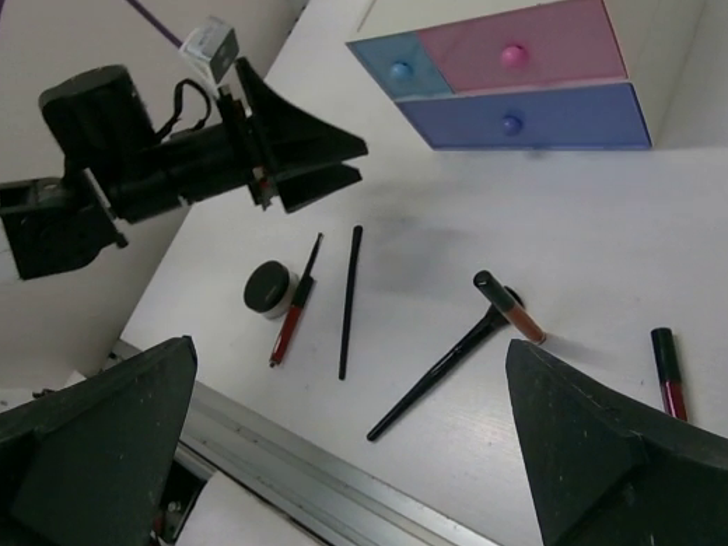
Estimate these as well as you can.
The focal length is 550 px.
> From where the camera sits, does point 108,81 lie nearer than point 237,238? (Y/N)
Y
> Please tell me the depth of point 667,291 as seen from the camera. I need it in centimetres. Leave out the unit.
38.5
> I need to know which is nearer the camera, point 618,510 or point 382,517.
point 618,510
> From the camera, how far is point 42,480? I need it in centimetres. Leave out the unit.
8.2
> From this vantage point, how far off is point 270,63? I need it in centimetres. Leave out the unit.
102.0
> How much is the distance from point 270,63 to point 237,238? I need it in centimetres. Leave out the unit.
43.6
